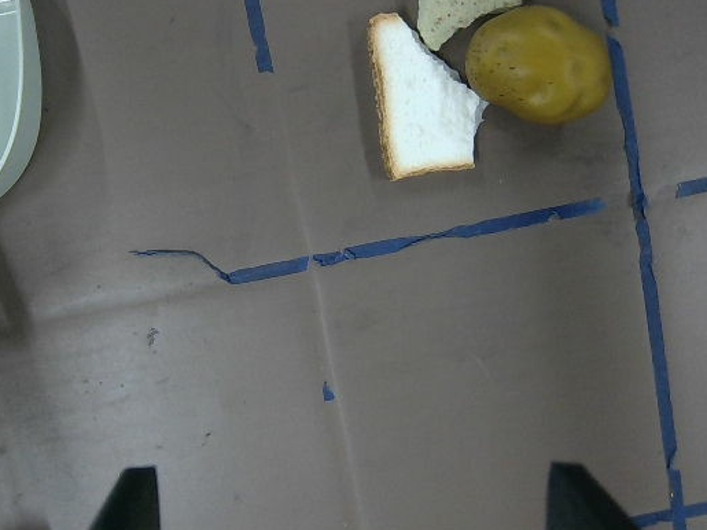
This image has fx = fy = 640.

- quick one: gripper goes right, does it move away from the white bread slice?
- No.
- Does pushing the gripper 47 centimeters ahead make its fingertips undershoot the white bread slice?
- No.
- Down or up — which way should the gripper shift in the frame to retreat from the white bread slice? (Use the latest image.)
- Down.
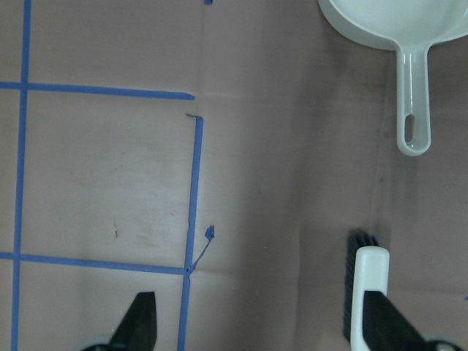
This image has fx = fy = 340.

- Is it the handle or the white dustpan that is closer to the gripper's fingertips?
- The handle.
